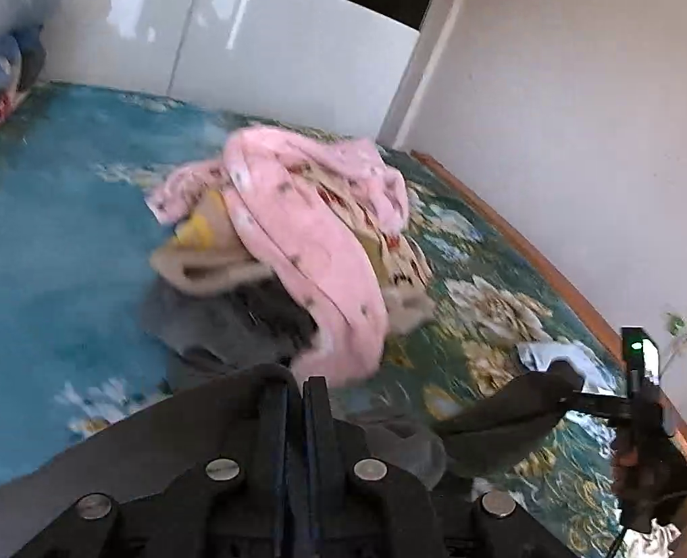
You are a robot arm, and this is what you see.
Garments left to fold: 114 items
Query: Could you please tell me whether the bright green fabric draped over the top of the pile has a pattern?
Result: It's pink, with small printed motifs.
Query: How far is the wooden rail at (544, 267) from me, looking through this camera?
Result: Somewhere near 130 cm.
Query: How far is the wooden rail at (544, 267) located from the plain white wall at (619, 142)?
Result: It comes to 120 cm.
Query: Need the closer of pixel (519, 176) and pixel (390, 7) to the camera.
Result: It's pixel (390, 7).
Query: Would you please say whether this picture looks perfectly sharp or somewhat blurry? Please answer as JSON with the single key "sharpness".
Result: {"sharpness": "somewhat blurry"}
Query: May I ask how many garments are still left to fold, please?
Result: There are 114 items left to fold.
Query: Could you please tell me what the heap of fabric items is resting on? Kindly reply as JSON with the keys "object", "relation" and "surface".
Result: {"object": "heap of fabric items", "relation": "on", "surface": "floral carpet"}
